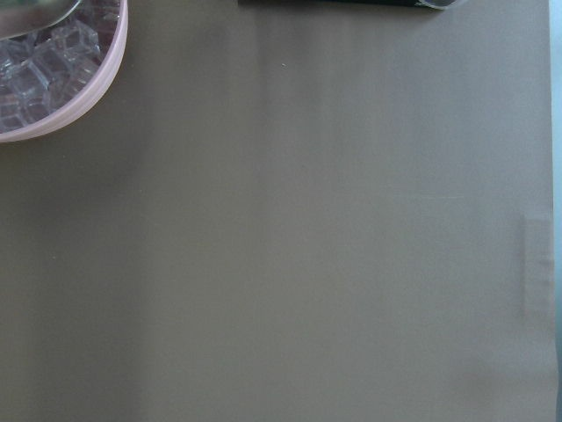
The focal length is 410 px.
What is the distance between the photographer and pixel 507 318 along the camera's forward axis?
40.3cm

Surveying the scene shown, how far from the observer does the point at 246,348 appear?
36.8cm

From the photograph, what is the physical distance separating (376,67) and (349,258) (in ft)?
0.609

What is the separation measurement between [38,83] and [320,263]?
0.889ft

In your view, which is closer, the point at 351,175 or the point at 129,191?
the point at 129,191

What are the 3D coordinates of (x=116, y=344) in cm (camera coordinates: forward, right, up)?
(35.4, -14.4, -11.7)

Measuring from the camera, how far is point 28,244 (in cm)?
34.6

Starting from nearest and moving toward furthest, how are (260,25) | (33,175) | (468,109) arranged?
(33,175) < (260,25) < (468,109)

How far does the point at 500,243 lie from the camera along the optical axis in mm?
404

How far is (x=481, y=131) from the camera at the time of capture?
40.4 cm

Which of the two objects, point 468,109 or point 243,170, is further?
point 468,109

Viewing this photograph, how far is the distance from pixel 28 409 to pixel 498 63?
54.1 centimetres

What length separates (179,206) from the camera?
36.4cm

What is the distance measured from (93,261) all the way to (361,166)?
0.842 feet

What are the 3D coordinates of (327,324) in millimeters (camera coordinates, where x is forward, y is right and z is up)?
(379, 42, -107)

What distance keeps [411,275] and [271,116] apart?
0.661 ft

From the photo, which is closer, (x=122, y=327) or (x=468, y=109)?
(x=122, y=327)

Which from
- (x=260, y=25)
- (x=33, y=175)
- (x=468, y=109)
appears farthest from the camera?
(x=468, y=109)

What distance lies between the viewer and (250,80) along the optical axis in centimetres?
37.5

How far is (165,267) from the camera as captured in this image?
1.184 feet

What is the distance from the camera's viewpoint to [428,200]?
15.54 inches

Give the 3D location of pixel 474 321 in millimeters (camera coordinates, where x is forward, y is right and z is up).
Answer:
(398, 189, -110)

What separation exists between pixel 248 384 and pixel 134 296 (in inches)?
5.09
